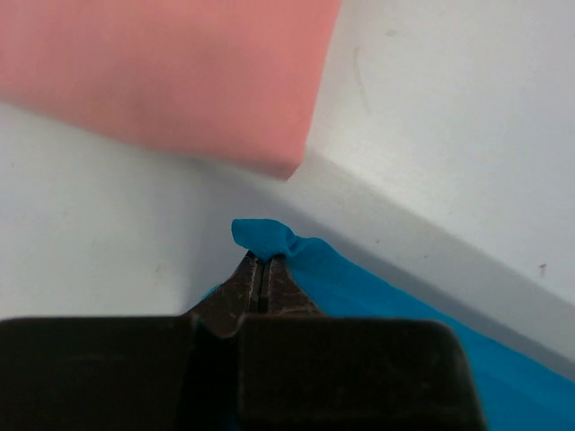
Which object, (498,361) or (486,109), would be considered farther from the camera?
(498,361)

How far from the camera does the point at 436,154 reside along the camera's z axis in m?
0.23

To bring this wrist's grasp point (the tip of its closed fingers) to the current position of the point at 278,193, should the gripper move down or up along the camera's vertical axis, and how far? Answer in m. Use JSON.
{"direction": "up", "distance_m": 0.033}

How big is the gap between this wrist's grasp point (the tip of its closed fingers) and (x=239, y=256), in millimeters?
92

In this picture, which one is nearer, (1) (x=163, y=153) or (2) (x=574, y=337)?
(1) (x=163, y=153)

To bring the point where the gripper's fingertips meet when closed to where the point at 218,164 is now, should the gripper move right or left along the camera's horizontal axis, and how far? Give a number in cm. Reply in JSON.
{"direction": "left", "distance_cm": 3.4}

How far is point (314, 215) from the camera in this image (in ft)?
0.77

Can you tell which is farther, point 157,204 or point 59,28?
point 157,204

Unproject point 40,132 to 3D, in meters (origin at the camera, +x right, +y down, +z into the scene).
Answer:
(-0.146, -0.053, 0.212)

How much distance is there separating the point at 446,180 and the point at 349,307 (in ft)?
0.35

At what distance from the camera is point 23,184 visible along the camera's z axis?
0.719ft

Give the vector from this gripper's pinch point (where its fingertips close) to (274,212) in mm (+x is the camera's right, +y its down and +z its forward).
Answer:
(1, -21, 83)

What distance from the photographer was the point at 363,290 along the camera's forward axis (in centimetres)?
20.6

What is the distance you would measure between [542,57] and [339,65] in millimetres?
127

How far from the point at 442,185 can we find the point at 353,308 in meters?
0.10

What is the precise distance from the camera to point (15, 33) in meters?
0.17

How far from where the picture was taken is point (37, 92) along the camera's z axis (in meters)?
0.17

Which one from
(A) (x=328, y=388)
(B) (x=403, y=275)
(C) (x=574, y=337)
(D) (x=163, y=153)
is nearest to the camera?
(A) (x=328, y=388)

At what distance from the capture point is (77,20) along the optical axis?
0.17 meters

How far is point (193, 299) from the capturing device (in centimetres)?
24.4

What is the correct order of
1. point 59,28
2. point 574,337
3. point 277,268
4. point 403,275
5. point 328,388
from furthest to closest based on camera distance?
1. point 574,337
2. point 403,275
3. point 59,28
4. point 277,268
5. point 328,388

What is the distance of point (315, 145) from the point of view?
0.730ft

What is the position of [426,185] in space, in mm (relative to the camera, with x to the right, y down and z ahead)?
(96, -22, 232)

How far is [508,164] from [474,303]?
10.2 centimetres

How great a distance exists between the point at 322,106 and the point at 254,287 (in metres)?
0.15

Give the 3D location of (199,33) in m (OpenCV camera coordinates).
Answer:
(-0.040, -0.091, 0.171)

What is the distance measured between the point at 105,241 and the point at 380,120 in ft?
0.64
